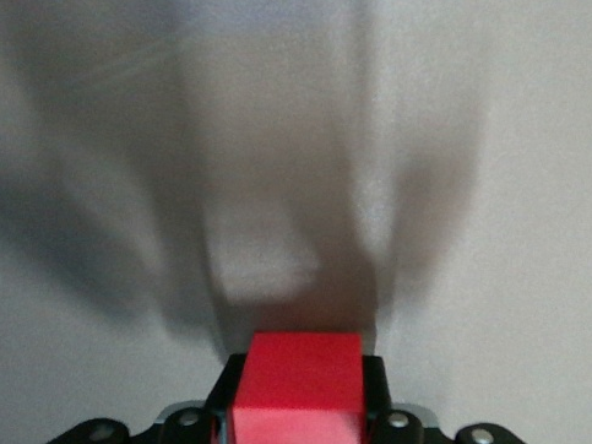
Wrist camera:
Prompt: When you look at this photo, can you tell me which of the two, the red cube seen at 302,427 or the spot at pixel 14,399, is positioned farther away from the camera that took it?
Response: The more distant is the spot at pixel 14,399.

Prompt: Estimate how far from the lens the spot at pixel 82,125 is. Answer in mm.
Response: Roughly 138mm from the viewpoint.

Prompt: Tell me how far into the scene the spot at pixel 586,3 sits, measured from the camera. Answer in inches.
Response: I'd estimate 4.5in.

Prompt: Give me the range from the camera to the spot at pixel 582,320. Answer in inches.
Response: The depth is 6.2in.

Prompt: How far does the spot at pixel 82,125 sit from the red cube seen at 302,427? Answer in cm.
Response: Close to 10.3cm.

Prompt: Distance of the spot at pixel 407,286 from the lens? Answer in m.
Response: 0.157m from the camera.

